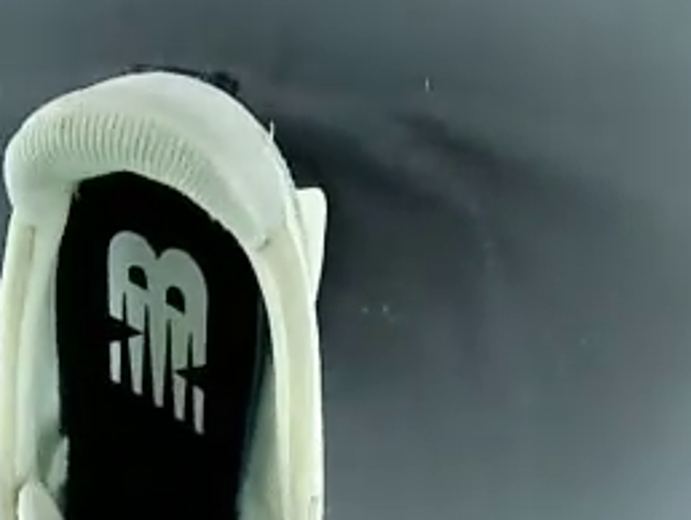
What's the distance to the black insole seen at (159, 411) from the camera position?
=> 0.157 m.
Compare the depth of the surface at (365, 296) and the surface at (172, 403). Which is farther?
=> The surface at (365, 296).
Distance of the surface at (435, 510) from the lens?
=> 0.213 m.
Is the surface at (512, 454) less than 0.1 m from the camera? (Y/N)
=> N.
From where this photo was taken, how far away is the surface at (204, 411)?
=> 0.159 m.
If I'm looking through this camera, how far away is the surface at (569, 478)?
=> 0.226 m.
